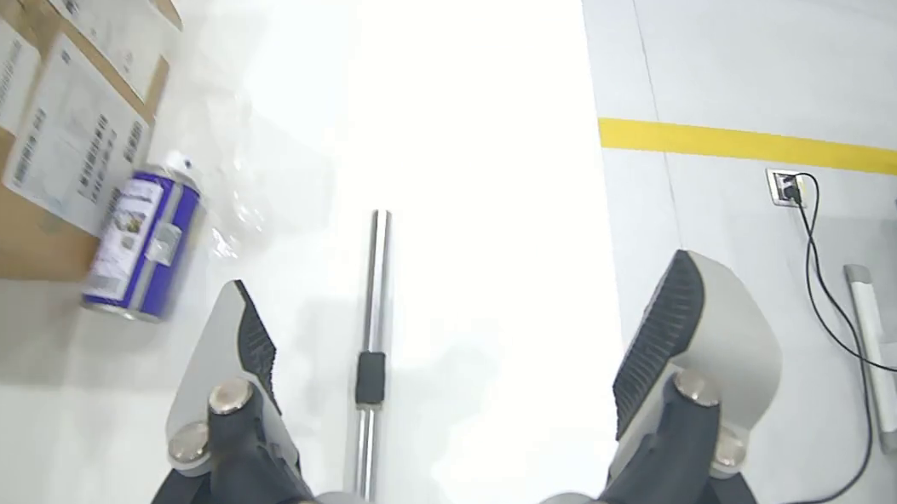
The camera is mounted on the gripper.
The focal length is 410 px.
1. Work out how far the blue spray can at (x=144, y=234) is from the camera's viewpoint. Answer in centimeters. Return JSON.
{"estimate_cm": 24.8}
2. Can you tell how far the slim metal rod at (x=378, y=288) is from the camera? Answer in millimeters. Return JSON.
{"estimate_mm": 292}
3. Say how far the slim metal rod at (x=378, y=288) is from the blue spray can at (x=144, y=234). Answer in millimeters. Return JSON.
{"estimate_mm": 148}
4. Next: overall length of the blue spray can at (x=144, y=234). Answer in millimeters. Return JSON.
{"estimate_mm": 94}
